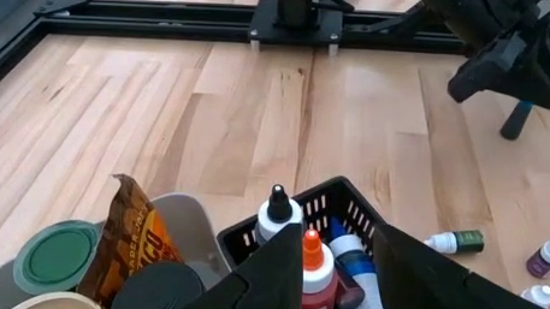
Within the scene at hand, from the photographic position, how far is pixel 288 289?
7.6 cm

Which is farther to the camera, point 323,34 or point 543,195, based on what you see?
point 323,34

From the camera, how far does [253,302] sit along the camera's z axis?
0.206ft

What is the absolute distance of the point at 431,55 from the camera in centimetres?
52.4

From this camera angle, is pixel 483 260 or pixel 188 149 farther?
pixel 188 149

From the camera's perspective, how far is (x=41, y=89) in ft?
1.654

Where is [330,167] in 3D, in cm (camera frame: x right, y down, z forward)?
(5.6, 1.4, 39.2)

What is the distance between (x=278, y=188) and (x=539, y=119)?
37.0 cm

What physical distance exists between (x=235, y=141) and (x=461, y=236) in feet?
0.797

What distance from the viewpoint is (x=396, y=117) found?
1.444ft

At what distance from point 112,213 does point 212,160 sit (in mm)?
200

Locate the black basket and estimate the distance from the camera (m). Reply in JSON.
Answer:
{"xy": [339, 192], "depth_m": 0.313}

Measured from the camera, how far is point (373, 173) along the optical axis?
0.382m

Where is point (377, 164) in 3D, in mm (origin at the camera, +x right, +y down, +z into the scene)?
(105, 10, 391)

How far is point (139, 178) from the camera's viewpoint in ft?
1.295

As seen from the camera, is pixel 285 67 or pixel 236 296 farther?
pixel 285 67

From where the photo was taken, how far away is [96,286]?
0.625ft

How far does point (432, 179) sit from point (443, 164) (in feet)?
0.086
